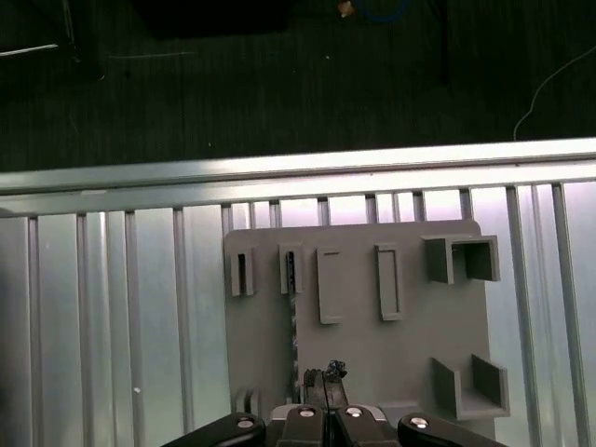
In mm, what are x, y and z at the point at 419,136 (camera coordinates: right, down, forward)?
(380, -285, 1139)

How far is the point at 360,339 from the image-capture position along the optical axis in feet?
0.957

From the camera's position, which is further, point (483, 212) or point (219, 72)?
point (219, 72)

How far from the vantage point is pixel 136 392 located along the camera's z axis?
0.293 m

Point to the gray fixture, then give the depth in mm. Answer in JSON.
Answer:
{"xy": [410, 353], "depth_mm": 292}

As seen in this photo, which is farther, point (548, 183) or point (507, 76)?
point (507, 76)

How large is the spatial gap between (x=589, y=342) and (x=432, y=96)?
39.61 inches

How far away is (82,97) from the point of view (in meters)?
1.122

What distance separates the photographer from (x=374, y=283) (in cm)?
29.4

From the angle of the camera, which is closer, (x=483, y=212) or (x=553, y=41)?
(x=483, y=212)

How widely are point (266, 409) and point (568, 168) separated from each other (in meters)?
0.320

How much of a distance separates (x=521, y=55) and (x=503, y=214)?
1165mm

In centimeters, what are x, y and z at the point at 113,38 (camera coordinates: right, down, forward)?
(-57.0, -59.0, 113.3)

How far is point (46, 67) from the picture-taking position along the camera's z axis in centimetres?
112.5

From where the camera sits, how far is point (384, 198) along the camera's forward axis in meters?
0.306

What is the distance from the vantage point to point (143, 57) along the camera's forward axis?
3.714ft

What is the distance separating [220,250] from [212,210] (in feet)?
0.109

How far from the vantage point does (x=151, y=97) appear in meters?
1.125
